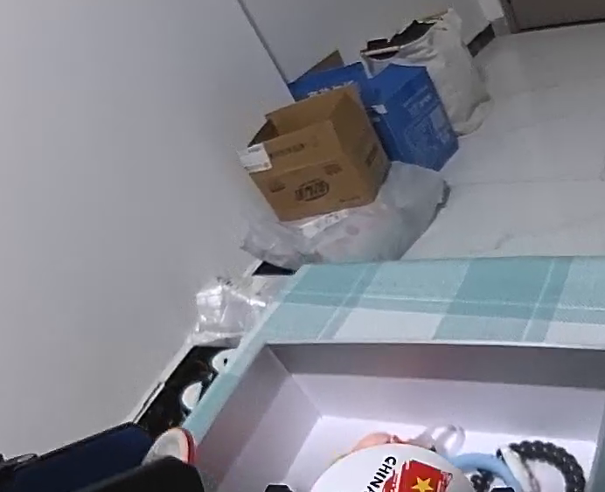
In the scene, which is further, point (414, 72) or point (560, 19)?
point (560, 19)

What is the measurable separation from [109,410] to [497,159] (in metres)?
1.117

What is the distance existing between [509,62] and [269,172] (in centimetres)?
127.4

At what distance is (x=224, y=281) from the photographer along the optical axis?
119.2 cm

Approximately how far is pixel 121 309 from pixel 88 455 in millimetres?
972

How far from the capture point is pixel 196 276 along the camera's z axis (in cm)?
121.2

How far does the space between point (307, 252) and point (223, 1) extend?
0.691 m

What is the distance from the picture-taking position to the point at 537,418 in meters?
0.208

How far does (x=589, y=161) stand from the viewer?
1.146 m

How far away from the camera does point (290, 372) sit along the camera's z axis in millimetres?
288

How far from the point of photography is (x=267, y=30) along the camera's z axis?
1381 mm

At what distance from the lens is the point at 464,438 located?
0.236 m

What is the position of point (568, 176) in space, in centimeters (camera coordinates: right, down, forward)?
(59.7, -18.0, 112.7)

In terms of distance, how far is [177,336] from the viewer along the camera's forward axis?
117.4cm

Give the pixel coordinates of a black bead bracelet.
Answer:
[540, 470]

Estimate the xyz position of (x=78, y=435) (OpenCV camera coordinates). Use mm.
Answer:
(-473, 359, 991)

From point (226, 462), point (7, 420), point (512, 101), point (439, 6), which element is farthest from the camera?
point (439, 6)

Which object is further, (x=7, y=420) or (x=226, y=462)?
(x=7, y=420)
